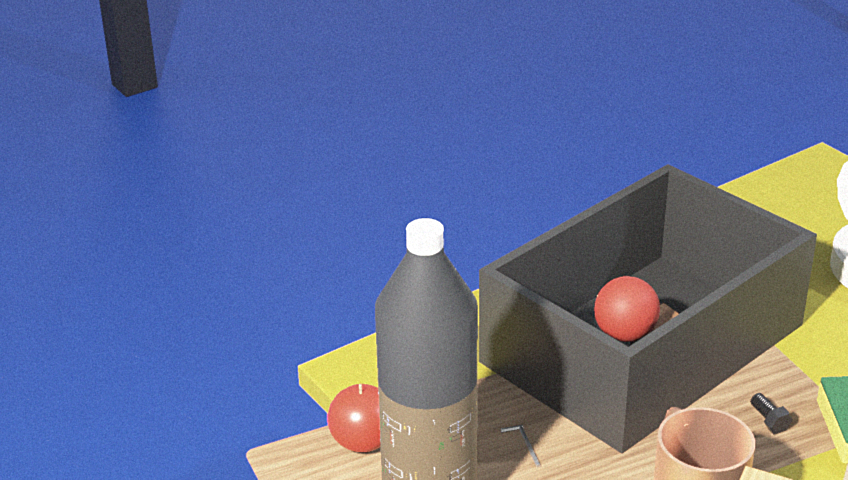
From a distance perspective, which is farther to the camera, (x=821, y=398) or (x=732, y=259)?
(x=732, y=259)

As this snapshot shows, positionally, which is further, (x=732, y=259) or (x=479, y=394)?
(x=732, y=259)

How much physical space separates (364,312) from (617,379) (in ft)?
4.716

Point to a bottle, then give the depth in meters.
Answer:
(427,364), 1.216 meters

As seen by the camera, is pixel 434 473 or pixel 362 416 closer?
pixel 434 473

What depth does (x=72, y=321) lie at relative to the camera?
2777mm

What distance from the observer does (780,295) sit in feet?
4.989

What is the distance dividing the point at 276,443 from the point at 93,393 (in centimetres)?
124.1

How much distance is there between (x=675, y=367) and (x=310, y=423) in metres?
1.198

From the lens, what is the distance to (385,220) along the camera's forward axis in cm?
305.5

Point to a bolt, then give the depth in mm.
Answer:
(772, 414), 1431 mm

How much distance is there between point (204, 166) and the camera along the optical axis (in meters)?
3.251

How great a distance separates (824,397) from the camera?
4.769 ft

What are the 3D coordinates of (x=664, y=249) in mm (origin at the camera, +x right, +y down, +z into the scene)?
(279, 11, 1687)

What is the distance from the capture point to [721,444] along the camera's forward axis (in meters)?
1.329

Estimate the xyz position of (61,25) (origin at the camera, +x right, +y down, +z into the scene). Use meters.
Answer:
(-0.967, -0.572, 3.875)

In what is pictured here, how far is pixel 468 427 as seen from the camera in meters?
1.278

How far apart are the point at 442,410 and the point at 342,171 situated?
201.0 centimetres

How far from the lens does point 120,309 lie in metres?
2.807
